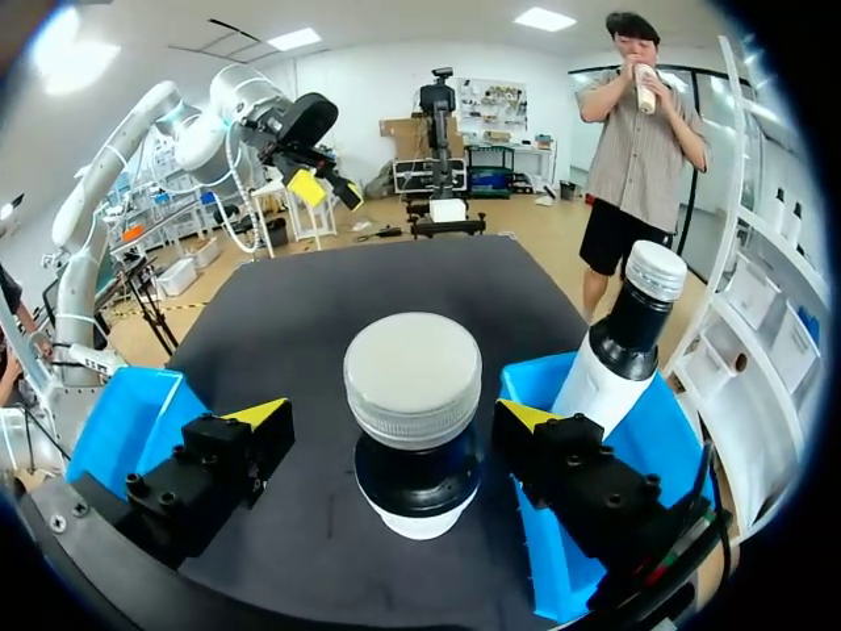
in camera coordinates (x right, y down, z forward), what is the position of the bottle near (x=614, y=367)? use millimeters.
(129, 37, 133)
